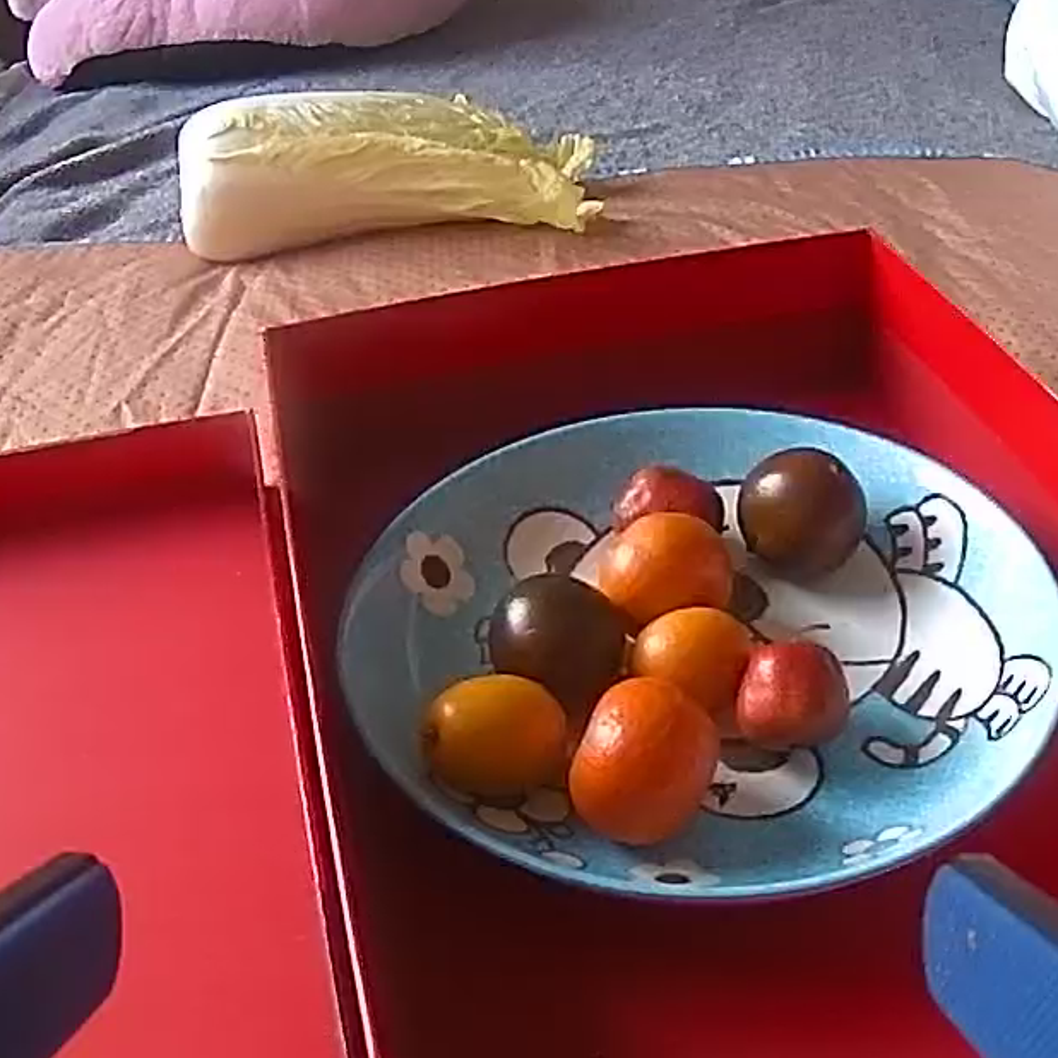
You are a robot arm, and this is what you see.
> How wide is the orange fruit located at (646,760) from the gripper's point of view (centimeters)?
The orange fruit located at (646,760) has a width of 3.2 cm.
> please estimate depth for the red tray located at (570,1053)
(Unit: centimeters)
Looking through the camera, the red tray located at (570,1053) is about 27.5 cm away.
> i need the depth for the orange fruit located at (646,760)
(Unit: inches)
The range from the camera to the orange fruit located at (646,760) is 11.8 in.
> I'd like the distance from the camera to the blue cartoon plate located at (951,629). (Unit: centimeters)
The z-distance from the camera to the blue cartoon plate located at (951,629) is 36.6 cm.
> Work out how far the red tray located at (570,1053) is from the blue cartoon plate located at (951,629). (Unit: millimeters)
A string stretched from the red tray located at (570,1053) to the blue cartoon plate located at (951,629) would measure 174 mm.
